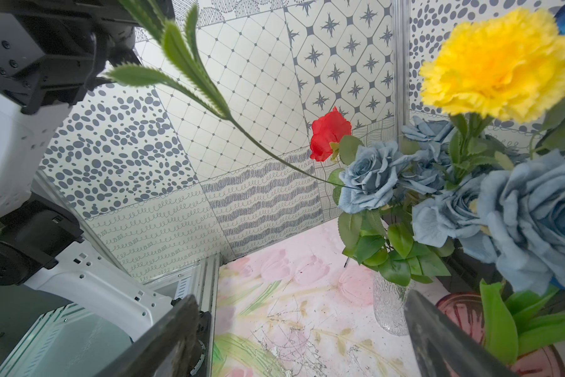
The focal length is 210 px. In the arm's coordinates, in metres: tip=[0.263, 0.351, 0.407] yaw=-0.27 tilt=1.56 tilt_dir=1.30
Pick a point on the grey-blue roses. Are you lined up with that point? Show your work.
Grey-blue roses: pixel (371, 176)
Going straight down, the gripper lands: below the picture
Error right in the picture ≈ 0.083 m
Error up in the picture ≈ 0.177 m
Picture right, in the arm's axes = (cos(yaw), sin(yaw)) = (cos(-0.27), sin(-0.27)) = (0.964, -0.267)
Picture up, in the arm's axes = (-sin(yaw), cos(yaw)) = (0.267, 0.964)
Move = error right * picture right + error up * picture up = 0.083 * (0.964, -0.267) + 0.177 * (0.267, 0.964) = (0.127, 0.148) m
New position = tip + move = (0.263, 0.351) + (0.127, 0.148) = (0.390, 0.499) m
Length of the move = sqrt(0.127^2 + 0.148^2) = 0.195 m
Lined up (within 0.02 m)? 0.195 >= 0.02, so no
